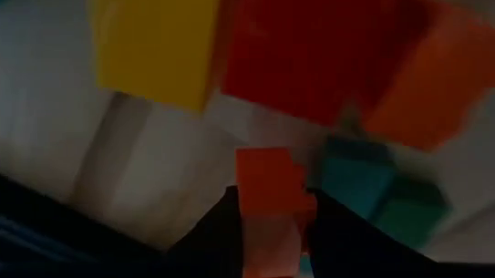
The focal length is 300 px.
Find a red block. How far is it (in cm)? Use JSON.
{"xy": [306, 30], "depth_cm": 6.7}
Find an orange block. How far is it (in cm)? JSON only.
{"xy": [466, 57], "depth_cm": 6.3}
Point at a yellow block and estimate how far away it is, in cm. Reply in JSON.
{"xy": [152, 20], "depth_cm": 7.1}
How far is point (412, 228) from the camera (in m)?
0.120
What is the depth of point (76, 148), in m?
0.141
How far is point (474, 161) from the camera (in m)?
0.112
